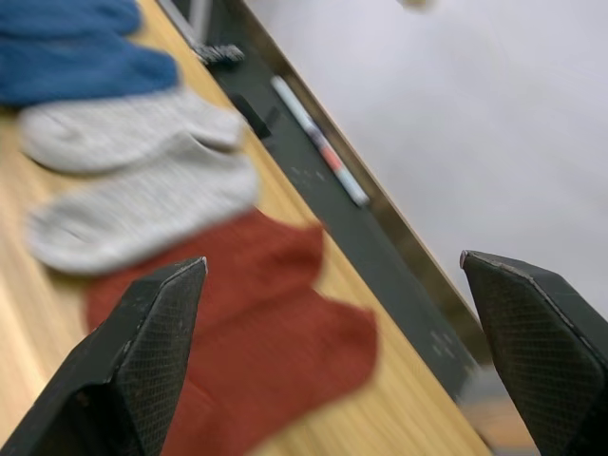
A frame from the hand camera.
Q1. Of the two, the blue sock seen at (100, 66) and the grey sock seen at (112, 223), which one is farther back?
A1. the blue sock

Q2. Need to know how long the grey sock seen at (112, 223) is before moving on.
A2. 202 millimetres

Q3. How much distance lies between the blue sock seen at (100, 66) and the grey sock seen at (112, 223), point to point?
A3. 199 millimetres

